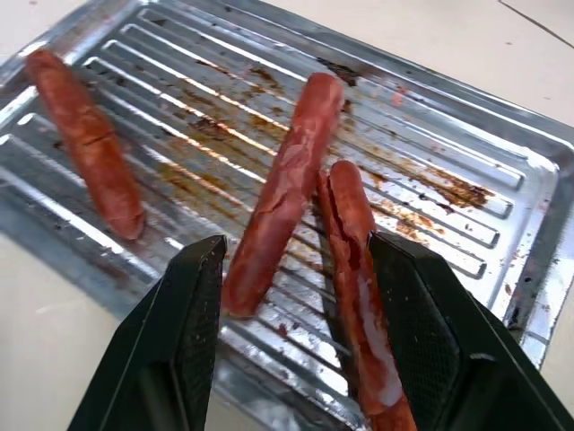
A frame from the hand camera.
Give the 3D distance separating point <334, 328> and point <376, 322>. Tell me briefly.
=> Approximately 1.9 cm.
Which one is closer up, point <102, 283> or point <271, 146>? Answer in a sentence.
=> Point <102, 283> is nearer the lens.
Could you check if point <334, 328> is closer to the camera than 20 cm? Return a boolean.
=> True
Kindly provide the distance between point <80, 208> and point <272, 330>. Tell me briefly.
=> 9.6 cm
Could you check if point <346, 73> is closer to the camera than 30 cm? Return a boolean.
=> True
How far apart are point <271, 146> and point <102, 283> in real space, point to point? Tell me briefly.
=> roughly 9.1 cm
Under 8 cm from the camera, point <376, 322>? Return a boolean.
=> False
